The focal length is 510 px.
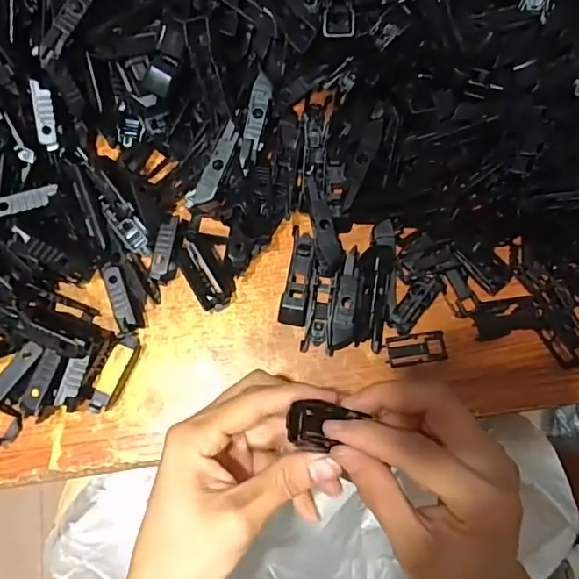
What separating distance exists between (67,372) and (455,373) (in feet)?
0.813

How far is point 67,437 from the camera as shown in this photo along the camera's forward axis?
333mm

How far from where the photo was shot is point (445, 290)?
0.350m

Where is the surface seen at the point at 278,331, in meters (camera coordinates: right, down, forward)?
(-0.007, 0.027, 0.348)

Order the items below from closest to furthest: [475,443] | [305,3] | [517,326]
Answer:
1. [475,443]
2. [305,3]
3. [517,326]

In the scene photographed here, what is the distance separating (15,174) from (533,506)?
1.236 ft

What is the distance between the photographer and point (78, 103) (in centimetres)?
33.9

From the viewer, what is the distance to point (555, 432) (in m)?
0.878

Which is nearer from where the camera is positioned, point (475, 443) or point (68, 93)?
point (475, 443)

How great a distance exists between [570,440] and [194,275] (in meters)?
0.764

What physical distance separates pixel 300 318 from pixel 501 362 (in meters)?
0.137

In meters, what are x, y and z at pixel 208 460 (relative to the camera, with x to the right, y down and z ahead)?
(-0.038, 0.079, 0.248)

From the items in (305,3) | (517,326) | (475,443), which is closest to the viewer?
(475,443)

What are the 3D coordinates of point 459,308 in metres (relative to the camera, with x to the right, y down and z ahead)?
(0.115, 0.012, 0.345)

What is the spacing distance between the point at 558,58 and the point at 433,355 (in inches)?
8.41

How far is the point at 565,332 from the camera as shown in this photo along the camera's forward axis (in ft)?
1.106

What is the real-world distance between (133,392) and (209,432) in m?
0.111

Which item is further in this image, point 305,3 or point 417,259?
point 417,259

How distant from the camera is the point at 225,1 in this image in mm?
309

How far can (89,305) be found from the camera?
355 mm

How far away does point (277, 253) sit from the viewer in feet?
1.184

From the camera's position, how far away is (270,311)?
13.80 inches

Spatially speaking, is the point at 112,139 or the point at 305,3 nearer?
the point at 305,3
